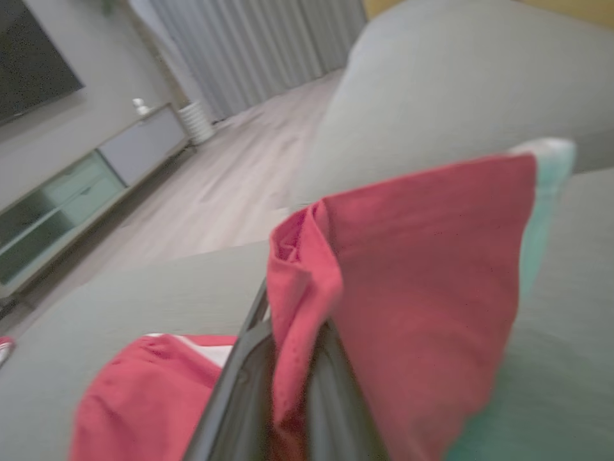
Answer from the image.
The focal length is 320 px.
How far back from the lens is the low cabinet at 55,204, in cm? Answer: 176.3 centimetres.
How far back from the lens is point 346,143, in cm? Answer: 54.4 centimetres.
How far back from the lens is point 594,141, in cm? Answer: 35.7 centimetres.
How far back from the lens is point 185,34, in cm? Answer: 342.4 centimetres.
